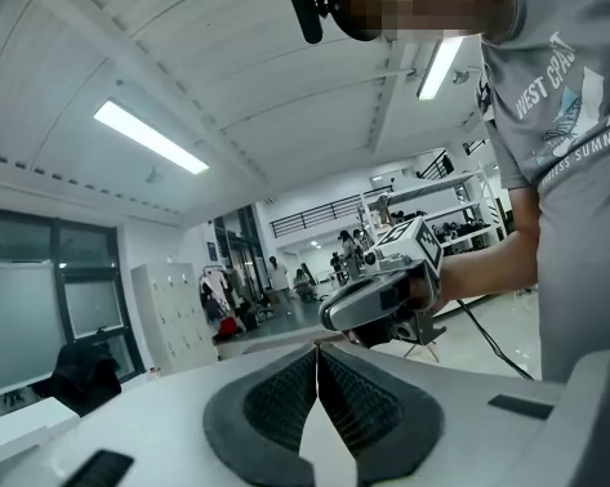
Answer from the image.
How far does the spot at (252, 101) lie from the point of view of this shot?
168.8 cm
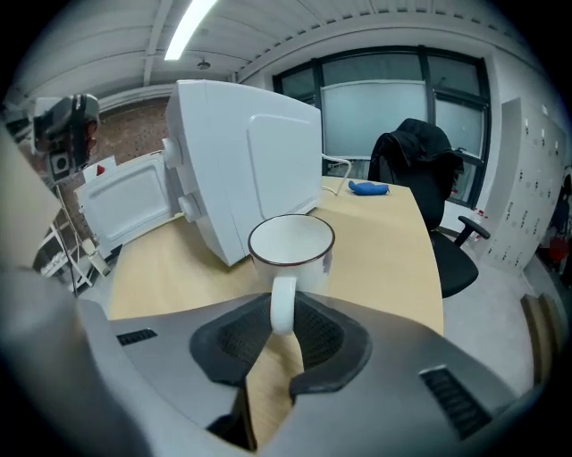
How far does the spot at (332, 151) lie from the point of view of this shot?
221.5 cm
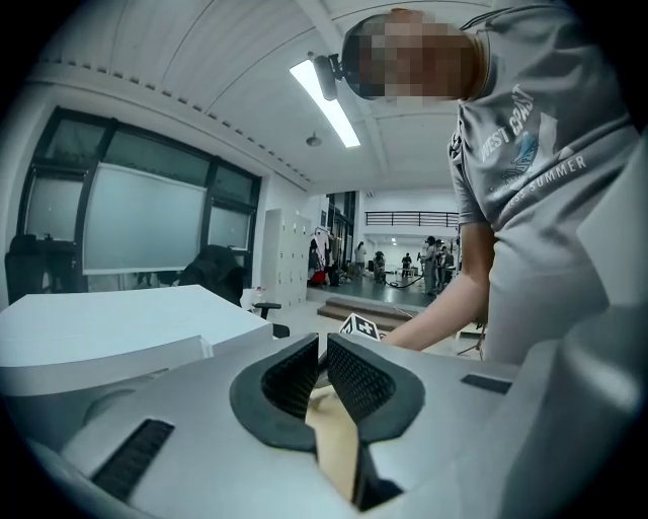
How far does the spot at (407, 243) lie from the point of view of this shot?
475.2 cm
